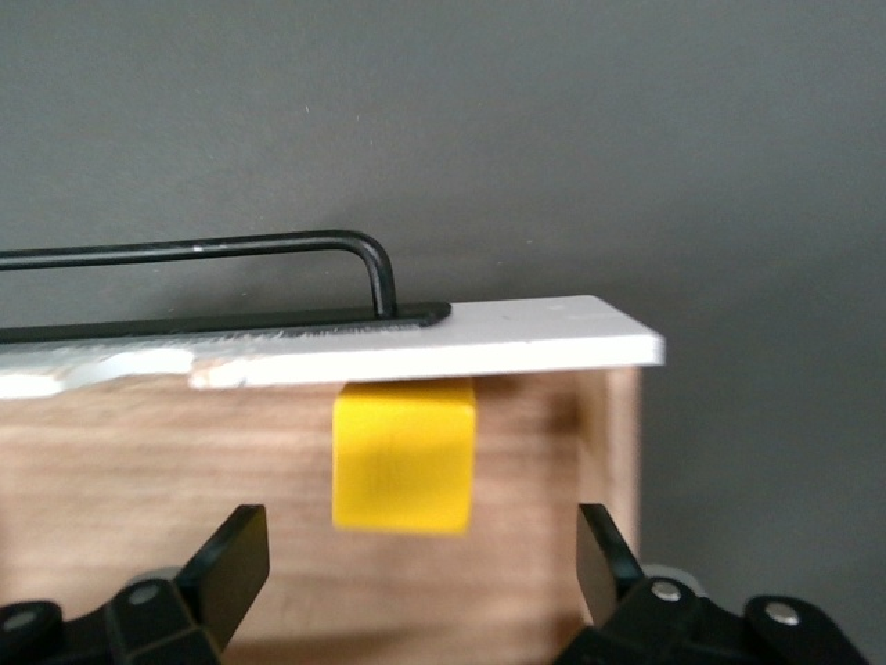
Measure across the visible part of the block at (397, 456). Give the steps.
Real size ~ 4.8 cm
Edge pixels: (333, 455), (474, 458)
Apparent size = sqrt((474 - 333)**2 + (458 - 455)**2) = 141 px
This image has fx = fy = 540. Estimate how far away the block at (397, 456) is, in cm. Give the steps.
Distance = focal length * real size / apparent size = 540 * 4.8 / 141 = 18.4 cm
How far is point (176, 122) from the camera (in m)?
0.317
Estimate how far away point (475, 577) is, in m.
0.256
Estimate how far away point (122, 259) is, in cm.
18.9
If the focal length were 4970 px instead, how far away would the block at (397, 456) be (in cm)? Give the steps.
Distance = focal length * real size / apparent size = 4970 * 4.8 / 141 = 169.2 cm
